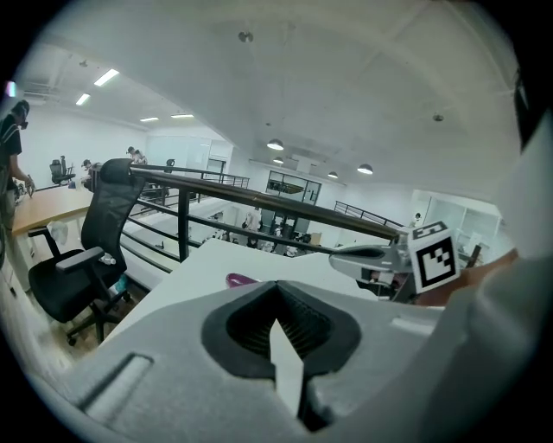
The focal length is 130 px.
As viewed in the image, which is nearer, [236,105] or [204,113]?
[204,113]

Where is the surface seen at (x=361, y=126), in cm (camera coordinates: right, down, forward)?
(261.6, -284.2, 308.6)

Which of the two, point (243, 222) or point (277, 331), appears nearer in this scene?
point (277, 331)

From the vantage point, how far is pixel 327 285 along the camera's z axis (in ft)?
1.564

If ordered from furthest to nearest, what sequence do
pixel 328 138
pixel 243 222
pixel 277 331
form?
pixel 243 222 > pixel 328 138 > pixel 277 331

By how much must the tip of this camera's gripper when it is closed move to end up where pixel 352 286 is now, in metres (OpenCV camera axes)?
(0.325, 0.245, 0.380)

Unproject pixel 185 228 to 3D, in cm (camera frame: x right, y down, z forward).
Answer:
(-58.6, 6.3, 74.0)

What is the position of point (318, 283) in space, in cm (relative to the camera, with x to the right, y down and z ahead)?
(16.8, 25.7, 47.7)

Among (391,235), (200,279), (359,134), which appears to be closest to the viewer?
(200,279)

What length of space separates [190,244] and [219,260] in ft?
1.568

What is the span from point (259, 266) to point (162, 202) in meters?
2.725

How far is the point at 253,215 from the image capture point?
8360 millimetres

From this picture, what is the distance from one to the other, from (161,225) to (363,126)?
5.730m

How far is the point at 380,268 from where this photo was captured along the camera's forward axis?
0.155 m

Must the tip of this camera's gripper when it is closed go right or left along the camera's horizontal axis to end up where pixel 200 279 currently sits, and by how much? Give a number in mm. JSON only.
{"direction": "left", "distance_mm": 243}

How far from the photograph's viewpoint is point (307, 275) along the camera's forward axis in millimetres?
512

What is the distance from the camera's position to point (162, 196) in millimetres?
2027

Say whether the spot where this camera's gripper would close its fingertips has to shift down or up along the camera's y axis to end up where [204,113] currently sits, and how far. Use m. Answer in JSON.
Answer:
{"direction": "up", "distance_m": 2.384}

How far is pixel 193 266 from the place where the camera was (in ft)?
1.275

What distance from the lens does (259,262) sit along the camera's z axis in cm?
51.9

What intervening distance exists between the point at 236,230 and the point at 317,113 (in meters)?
4.315

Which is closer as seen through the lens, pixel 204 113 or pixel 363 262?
pixel 363 262

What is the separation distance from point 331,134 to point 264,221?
6.321m

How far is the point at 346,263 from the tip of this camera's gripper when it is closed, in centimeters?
13.3

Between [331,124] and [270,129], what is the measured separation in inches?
87.64

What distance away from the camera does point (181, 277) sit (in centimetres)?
32.8

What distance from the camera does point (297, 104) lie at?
294.5cm
